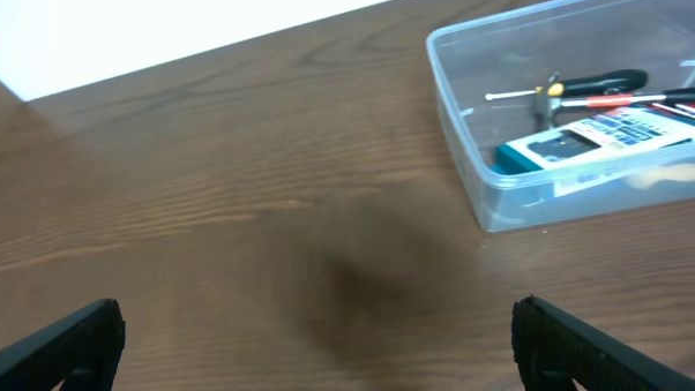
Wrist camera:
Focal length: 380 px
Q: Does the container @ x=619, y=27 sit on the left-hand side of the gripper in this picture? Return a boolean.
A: False
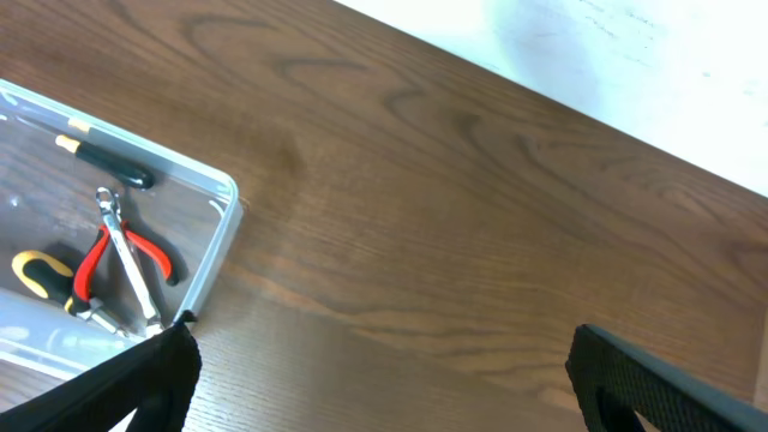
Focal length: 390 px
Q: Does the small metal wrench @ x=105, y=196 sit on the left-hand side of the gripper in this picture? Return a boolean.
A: True
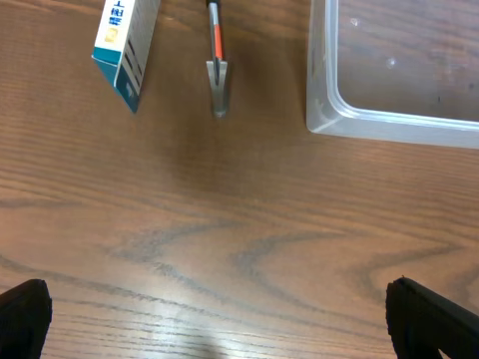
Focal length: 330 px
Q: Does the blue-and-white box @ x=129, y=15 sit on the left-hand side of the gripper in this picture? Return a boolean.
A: True
